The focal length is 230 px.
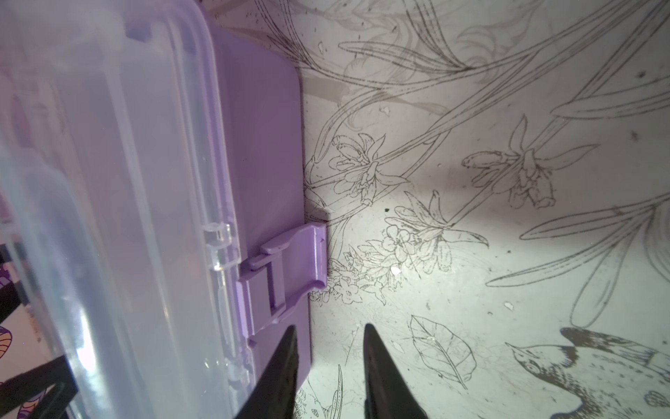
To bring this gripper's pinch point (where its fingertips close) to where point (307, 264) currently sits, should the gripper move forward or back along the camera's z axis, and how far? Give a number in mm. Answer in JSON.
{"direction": "forward", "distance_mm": 70}

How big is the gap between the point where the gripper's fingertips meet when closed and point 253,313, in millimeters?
41

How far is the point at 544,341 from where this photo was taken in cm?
12.0

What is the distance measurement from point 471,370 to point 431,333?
28 millimetres

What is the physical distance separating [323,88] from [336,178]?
0.053 metres

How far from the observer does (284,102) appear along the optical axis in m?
0.140

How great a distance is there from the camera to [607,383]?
0.365 feet

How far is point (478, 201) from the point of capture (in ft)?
0.396

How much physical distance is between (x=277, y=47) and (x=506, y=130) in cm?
14.3

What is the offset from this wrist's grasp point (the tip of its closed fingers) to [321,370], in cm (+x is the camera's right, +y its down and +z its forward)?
(-0.8, 9.0, 12.0)

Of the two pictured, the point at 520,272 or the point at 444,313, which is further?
the point at 444,313

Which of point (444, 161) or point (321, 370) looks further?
point (321, 370)

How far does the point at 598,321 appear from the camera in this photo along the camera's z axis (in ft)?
0.353

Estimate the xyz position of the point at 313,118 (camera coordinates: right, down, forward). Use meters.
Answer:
(-0.011, -0.054, 0.157)

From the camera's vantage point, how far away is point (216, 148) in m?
0.083

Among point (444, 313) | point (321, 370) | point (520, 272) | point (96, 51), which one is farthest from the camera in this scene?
point (321, 370)

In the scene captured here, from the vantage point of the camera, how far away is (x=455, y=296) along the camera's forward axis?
13.8 centimetres

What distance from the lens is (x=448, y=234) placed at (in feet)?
0.431

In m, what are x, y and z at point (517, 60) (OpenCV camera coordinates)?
(0.081, -0.058, 0.101)

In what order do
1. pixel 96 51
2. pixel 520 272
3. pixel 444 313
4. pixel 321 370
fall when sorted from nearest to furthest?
pixel 96 51, pixel 520 272, pixel 444 313, pixel 321 370

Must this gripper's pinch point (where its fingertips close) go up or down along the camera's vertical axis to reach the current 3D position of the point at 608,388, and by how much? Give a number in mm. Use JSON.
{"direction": "down", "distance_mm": 30}

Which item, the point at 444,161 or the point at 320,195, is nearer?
the point at 444,161

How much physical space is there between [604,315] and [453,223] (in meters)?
0.071

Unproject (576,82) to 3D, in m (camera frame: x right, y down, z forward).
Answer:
(0.099, -0.046, 0.094)

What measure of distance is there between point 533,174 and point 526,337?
80 mm

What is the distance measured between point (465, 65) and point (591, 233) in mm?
88

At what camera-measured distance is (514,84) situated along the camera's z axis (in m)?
0.103
